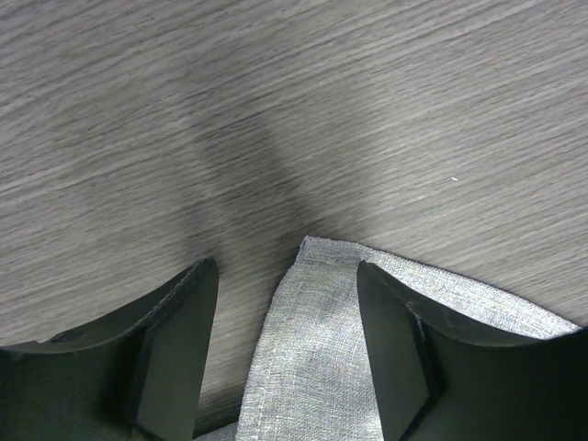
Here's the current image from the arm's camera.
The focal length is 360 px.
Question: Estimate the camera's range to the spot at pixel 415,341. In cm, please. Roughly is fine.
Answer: 8 centimeters

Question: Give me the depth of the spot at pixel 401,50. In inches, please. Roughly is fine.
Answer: 5 inches

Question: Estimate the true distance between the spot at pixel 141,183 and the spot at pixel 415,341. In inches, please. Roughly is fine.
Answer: 4 inches

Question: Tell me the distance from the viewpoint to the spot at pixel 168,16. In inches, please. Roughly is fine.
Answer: 5 inches

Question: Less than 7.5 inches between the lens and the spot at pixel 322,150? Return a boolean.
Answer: true

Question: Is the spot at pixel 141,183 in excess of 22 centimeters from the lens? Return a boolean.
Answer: false

